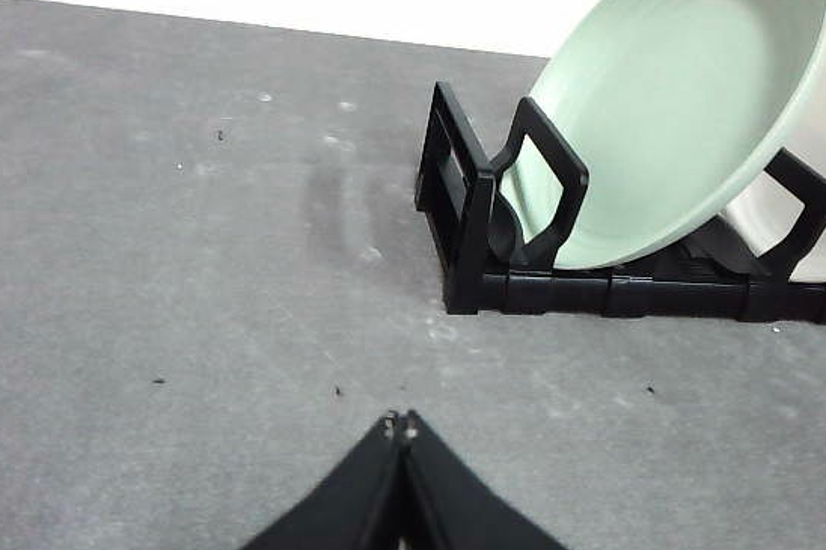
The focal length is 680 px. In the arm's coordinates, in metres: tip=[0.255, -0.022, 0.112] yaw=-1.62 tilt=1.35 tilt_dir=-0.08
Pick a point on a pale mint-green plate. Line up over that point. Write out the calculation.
Pale mint-green plate: at (679, 85)
Where the gripper would land: below the picture
Offset right in the picture ≈ 0.145 m
Offset up in the picture ≈ 0.267 m
Picture right, in the arm's axes = (cos(yaw), sin(yaw)) = (cos(-1.62), sin(-1.62)) = (-0.049, -0.999)
Picture up, in the arm's axes = (-sin(yaw), cos(yaw)) = (0.999, -0.049)
Move = offset right * picture right + offset up * picture up = 0.145 * (-0.049, -0.999) + 0.267 * (0.999, -0.049) = (0.260, -0.158) m
New position = tip + move = (0.255, -0.022) + (0.260, -0.158) = (0.515, -0.180) m
Distance to move = sqrt(0.260^2 + (-0.158)^2) = 0.304 m
Lined up already (within 0.02 m)? 0.304 >= 0.02, so no
